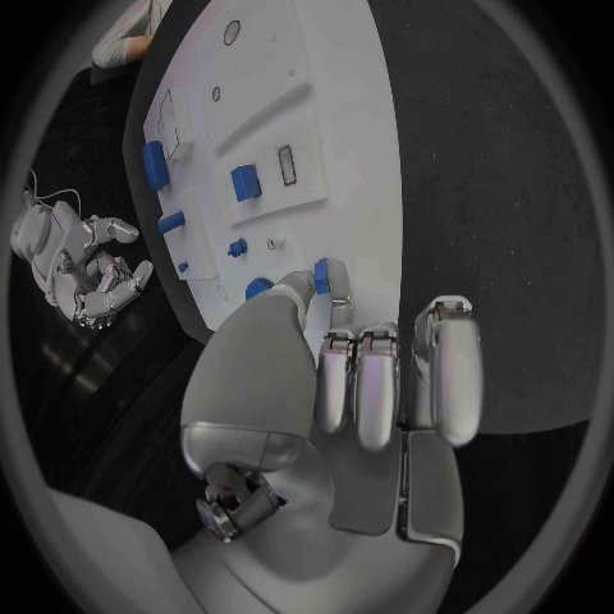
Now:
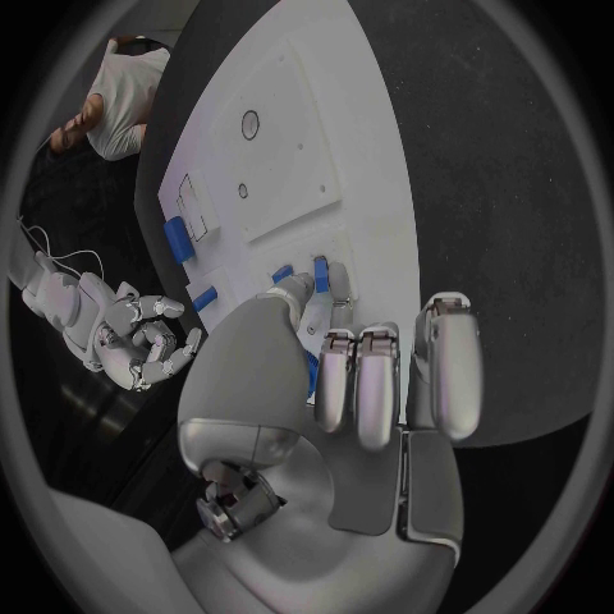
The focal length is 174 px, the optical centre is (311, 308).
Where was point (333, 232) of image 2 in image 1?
[300, 120]
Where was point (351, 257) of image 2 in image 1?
[319, 148]
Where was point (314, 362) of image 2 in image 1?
hidden
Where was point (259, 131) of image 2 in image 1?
[238, 35]
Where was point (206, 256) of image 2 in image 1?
[179, 179]
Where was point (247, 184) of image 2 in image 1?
[221, 87]
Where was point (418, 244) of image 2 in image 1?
[401, 138]
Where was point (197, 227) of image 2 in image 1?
[171, 141]
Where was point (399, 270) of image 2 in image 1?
[377, 165]
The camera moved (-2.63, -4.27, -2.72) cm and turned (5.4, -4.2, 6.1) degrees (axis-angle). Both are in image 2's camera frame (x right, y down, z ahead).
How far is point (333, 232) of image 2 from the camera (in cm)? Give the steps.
Match in image 1: (300, 120)
Lens distortion: too large to triangulate
Estimated depth ≈ 12.4 cm
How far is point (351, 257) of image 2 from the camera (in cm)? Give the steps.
Match in image 1: (319, 148)
Lens distortion: too large to triangulate
Estimated depth ≈ 12.9 cm
